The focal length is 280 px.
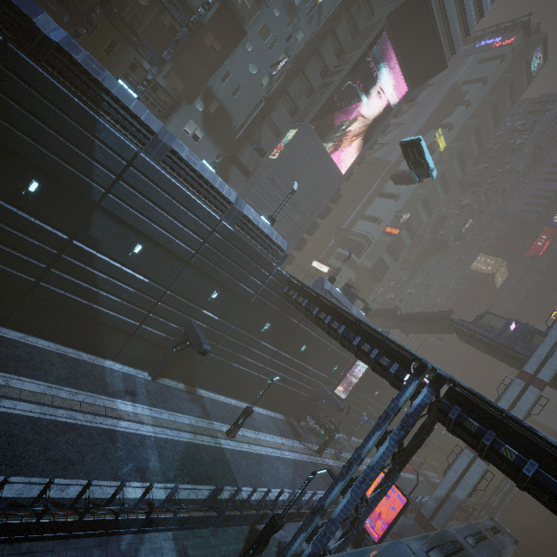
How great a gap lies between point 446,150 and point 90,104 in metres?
64.1

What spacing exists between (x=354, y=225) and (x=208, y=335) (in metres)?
45.6

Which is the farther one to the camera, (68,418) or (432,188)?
(432,188)

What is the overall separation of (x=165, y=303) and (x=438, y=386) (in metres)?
16.5

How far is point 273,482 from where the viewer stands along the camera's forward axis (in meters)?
18.7

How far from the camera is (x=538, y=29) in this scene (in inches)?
2320

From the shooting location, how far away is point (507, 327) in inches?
1283

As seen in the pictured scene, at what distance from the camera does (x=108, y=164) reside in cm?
1463

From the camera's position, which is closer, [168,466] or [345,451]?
[168,466]

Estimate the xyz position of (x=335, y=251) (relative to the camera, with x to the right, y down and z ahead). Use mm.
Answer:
(11981, -5762, 58531)

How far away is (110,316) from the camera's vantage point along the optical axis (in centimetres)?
1739

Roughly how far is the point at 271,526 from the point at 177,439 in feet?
23.0

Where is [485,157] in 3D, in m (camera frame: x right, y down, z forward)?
(51.30, -30.13, 69.12)

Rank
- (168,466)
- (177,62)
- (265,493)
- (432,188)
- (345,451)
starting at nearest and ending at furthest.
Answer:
(168,466) < (265,493) < (177,62) < (345,451) < (432,188)

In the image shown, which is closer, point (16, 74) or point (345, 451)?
point (16, 74)

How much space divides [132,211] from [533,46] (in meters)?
84.1

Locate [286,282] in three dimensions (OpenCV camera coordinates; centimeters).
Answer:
(69, 33, 2330)

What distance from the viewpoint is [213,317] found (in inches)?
832

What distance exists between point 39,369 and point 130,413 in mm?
5026

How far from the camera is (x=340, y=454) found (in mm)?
29234

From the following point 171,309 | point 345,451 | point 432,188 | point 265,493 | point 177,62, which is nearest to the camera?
point 265,493

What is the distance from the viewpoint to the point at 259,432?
2328 cm

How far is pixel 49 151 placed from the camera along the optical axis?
44.2 feet
